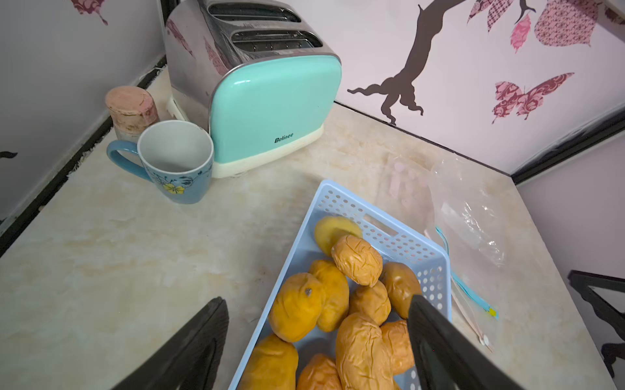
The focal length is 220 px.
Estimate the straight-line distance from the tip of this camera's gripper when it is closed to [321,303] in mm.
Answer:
176

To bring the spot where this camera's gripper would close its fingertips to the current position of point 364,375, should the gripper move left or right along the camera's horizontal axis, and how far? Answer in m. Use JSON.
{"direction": "right", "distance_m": 0.053}

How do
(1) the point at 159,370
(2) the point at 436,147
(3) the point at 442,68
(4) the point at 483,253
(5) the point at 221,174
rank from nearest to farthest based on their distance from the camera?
(1) the point at 159,370 → (5) the point at 221,174 → (4) the point at 483,253 → (3) the point at 442,68 → (2) the point at 436,147

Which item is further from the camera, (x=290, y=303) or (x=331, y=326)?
(x=331, y=326)

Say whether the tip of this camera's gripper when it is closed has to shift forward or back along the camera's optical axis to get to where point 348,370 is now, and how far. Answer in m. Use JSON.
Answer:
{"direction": "forward", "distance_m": 0.145}

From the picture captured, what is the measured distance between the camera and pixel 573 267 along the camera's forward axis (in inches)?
25.54

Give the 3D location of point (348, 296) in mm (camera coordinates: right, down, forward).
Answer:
(48, 147, 313)

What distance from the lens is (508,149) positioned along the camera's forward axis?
2.557 ft

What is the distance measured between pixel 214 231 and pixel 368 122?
490 millimetres

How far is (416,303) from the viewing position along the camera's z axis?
0.301 feet

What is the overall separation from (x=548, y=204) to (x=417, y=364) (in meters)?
1.010

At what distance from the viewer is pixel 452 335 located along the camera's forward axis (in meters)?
0.072

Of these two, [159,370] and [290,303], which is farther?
[290,303]

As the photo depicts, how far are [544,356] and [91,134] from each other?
0.956 meters

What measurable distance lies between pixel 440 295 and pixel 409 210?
197 mm

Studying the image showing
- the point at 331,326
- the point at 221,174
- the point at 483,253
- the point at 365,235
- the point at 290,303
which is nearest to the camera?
the point at 290,303

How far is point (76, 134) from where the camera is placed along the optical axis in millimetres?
359

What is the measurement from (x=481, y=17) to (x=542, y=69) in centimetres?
24.5

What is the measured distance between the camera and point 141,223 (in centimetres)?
30.7

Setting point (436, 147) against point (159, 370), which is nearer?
point (159, 370)

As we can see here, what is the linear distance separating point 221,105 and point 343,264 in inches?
9.89

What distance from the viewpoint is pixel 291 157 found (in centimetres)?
46.2

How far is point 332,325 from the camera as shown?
288mm

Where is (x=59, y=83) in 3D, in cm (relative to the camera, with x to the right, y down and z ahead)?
(-37.1, -14.0, 31.5)

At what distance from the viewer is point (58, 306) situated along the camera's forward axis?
0.242 m

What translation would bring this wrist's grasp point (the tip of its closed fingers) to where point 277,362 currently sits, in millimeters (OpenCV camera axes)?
(-42, 131, 145)

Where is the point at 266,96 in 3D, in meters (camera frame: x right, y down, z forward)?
(-0.066, -0.116, 0.296)
